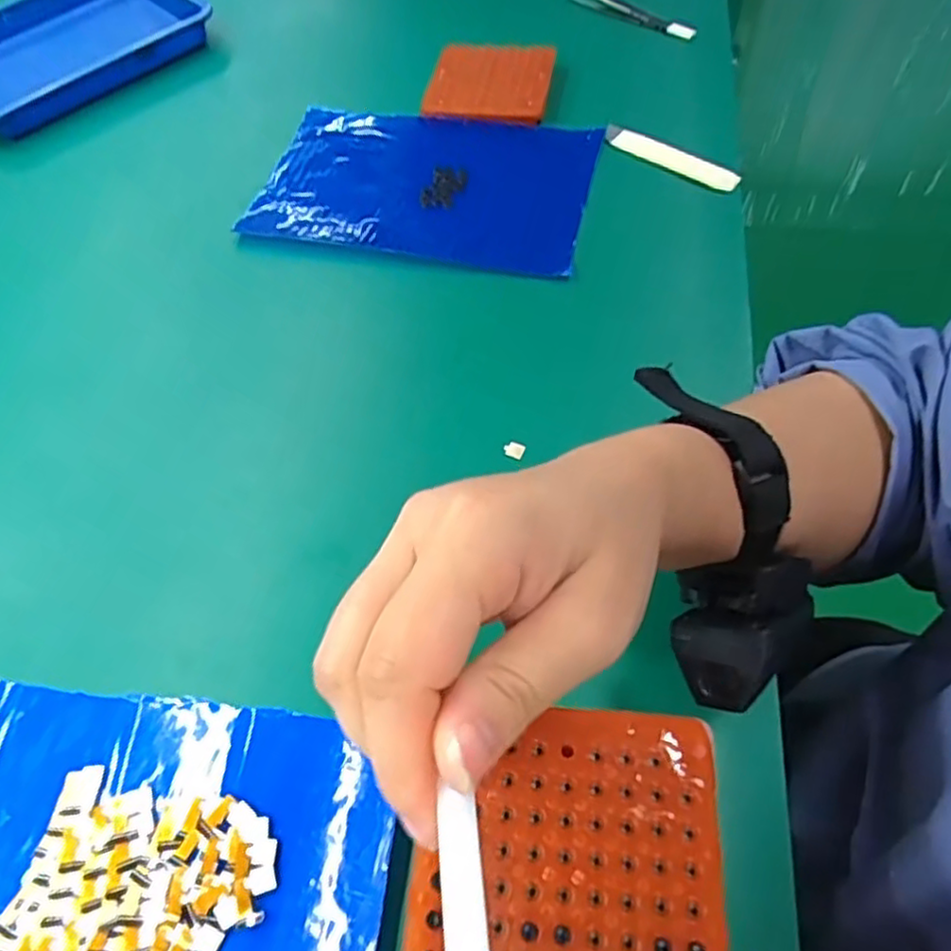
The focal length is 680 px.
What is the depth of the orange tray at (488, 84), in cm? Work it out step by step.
Endpoints: (431, 76), (550, 87)
Real span ≈ 8.8 cm
Apparent span = √((550 - 431)² + (87 - 76)²) = 120 px
Depth = focal length × real span / apparent span = 680 × 8.8 / 120 = 49.9 cm
